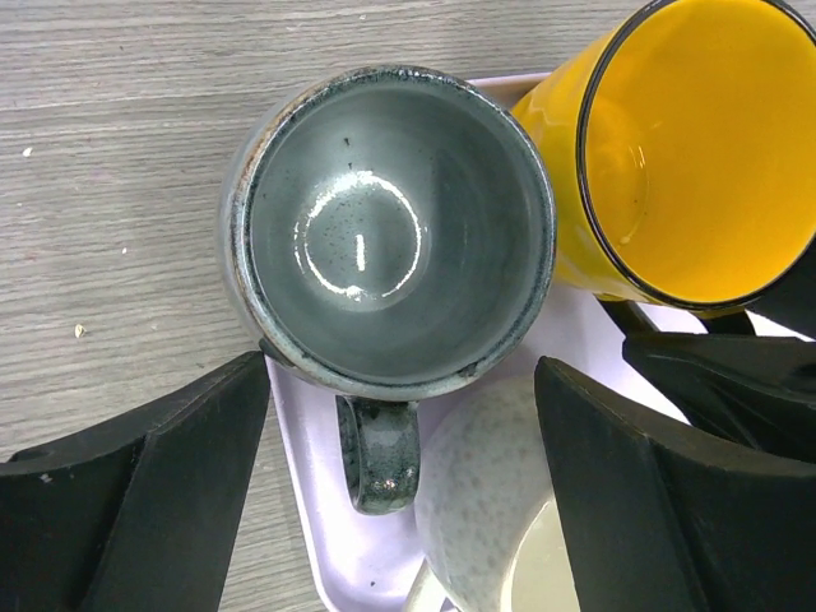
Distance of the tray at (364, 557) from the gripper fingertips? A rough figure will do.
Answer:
12 centimetres
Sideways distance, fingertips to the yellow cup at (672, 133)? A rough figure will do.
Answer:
11 centimetres right
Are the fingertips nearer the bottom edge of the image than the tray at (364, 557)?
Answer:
no
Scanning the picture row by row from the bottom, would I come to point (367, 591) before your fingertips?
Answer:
yes
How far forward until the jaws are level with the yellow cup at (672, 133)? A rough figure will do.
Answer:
10 centimetres
